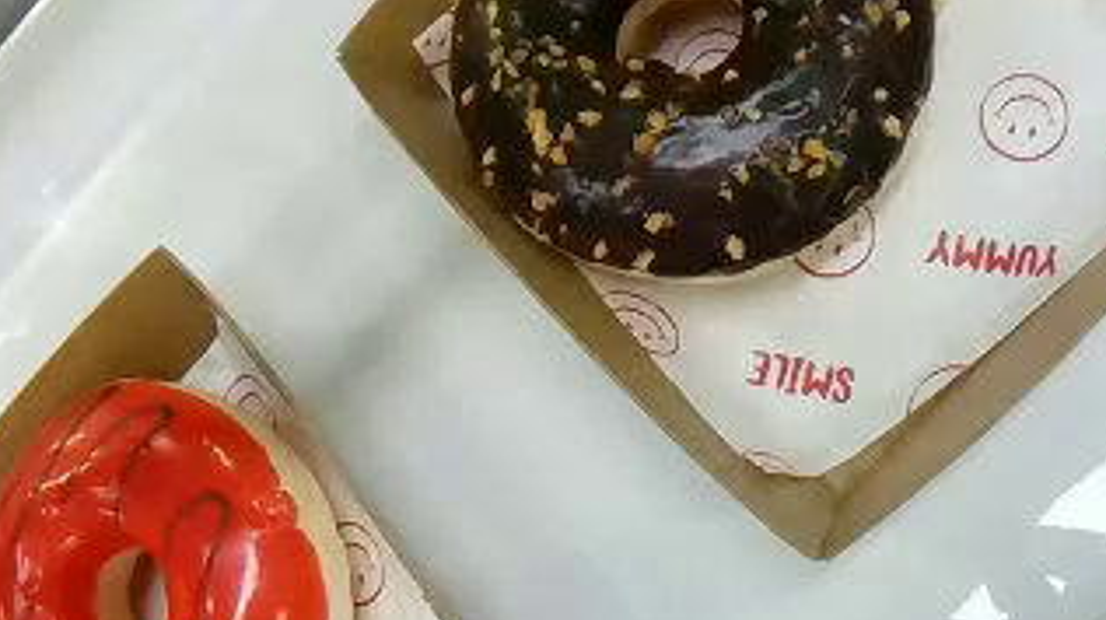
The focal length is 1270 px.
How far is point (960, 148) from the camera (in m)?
0.236
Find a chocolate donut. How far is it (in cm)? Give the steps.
Position in the image: (642, 166)
Edges: (453, 49), (929, 49)
Span in the image = 929 − 453 = 476 px
True span ≈ 8.8 cm
Distance = focal length × true span ÷ span in the image = 1270 × 8.8 ÷ 476 = 23.5 cm
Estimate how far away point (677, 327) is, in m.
0.239
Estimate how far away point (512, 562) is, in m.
0.249
